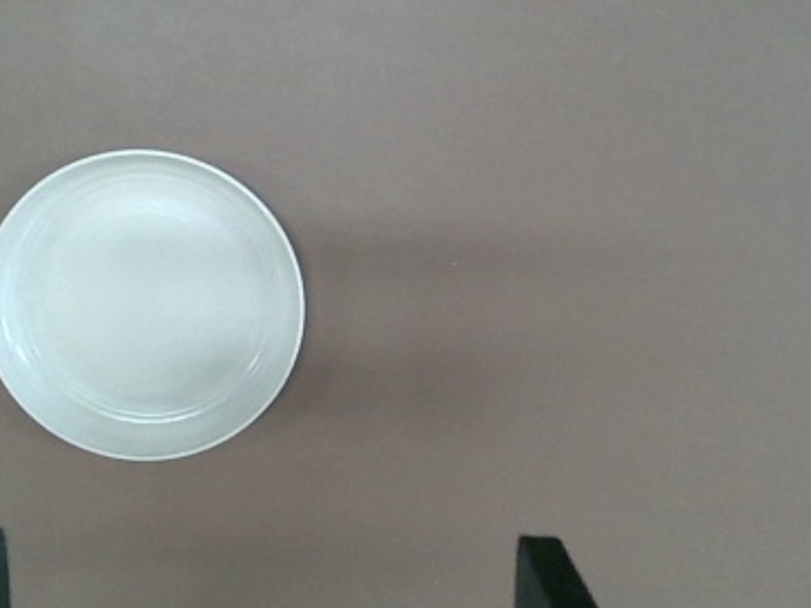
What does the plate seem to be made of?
It seems to be made of glazed ceramic.
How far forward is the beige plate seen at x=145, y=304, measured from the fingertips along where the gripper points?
38.6 centimetres
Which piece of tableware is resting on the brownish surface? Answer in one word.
Plate
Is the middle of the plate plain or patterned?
Plain, no pattern
